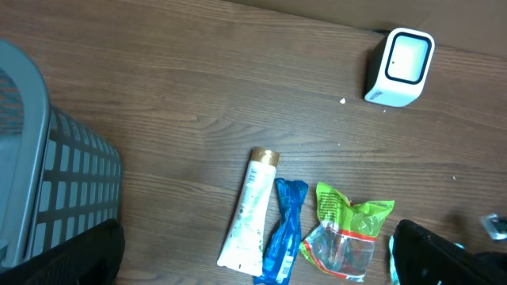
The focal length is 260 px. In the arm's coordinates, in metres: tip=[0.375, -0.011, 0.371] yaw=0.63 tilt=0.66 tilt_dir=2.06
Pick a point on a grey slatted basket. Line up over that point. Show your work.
Grey slatted basket: at (60, 162)
Spot straight below the gripper: (229, 201)
Error right in the image ≈ -0.168 m
Error up in the image ≈ 0.041 m
Image right, in the arm's axes = (cos(yaw), sin(yaw)) = (cos(0.63), sin(0.63)) = (0.808, 0.589)
Image up, in the arm's axes = (-sin(yaw), cos(yaw)) = (-0.589, 0.808)
Move = error right · image right + error up · image up = -0.168 · (0.808, 0.589) + 0.041 · (-0.589, 0.808) = (-0.160, -0.066) m
Target = tip + move = (0.375, -0.011) + (-0.160, -0.066) = (0.215, -0.077) m
Length of the move = √((-0.160)² + (-0.066)²) = 0.173 m
Lined up already (within 0.02 m)? 0.173 ≥ 0.02, so no
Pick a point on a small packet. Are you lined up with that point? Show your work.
Small packet: at (337, 248)
Spot straight below the gripper: (229, 201)
Error right in the image ≈ 0.177 m
Error up in the image ≈ -0.072 m
Image right, in the arm's axes = (cos(yaw), sin(yaw)) = (cos(0.63), sin(0.63)) = (0.808, 0.589)
Image up, in the arm's axes = (-sin(yaw), cos(yaw)) = (-0.589, 0.808)
Move = error right · image right + error up · image up = 0.177 · (0.808, 0.589) + (-0.072) · (-0.589, 0.808) = (0.185, 0.046) m
Target = tip + move = (0.375, -0.011) + (0.185, 0.046) = (0.560, 0.035) m
Length of the move = √(0.185² + 0.046²) = 0.191 m
Lined up (within 0.02 m)? 0.191 ≥ 0.02, so no
